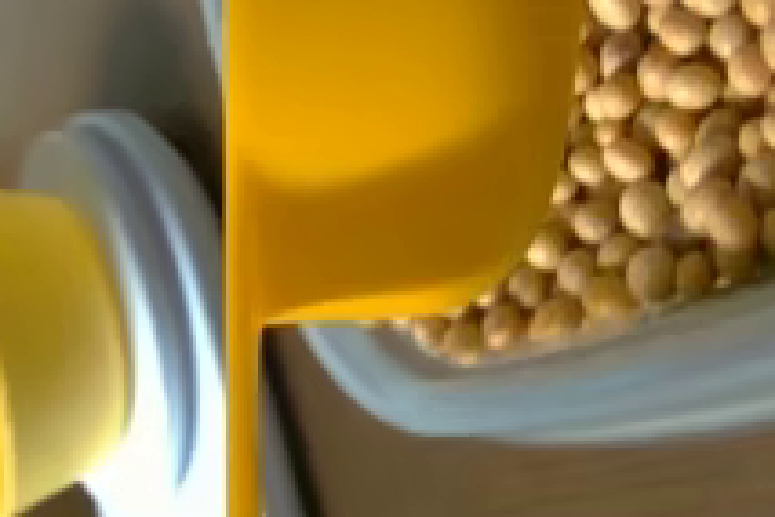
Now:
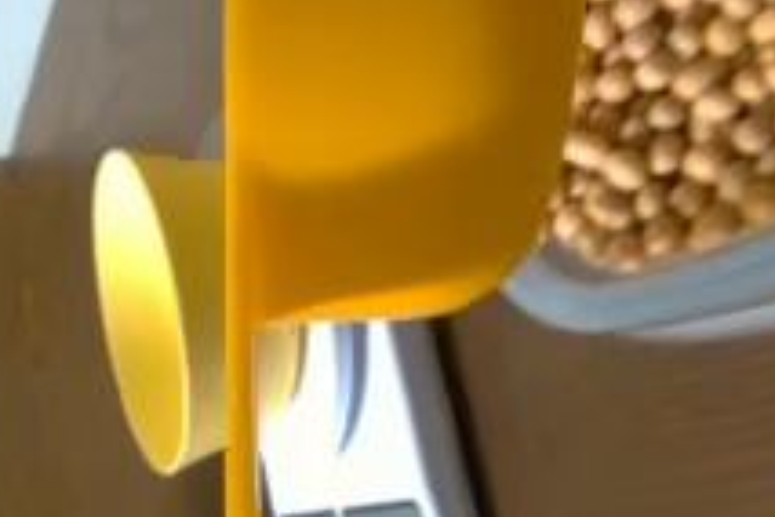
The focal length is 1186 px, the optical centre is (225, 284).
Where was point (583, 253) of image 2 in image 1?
[419, 340]
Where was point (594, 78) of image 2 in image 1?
hidden
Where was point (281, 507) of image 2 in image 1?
out of view
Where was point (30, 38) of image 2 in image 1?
out of view
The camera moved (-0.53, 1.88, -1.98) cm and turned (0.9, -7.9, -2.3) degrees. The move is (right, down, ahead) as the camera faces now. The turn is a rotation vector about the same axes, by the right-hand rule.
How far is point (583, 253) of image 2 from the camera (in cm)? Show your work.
Match in image 1: (419, 340)
Lens distortion: small
With the camera's turn undone = (419, 340) rotated by (-0.9, 7.9, 2.3) degrees = (589, 372)
Disparity in y = 372 − 253 = 119 px
Pixels from centre = 372 − 284 = 88 px
Depth = (focal length × move down − pixels from centre × move ahead) / disparity = (1186 × 1.88 − 88 × (-1.98)) / 119 = (2229.68 − (-174.24)) / 119 = 2403.92 / 119 = 20.2 cm
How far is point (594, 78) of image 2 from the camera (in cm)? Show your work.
Match in image 1: hidden, so can't triangulate
Depth by eye ≈ 19.5 cm
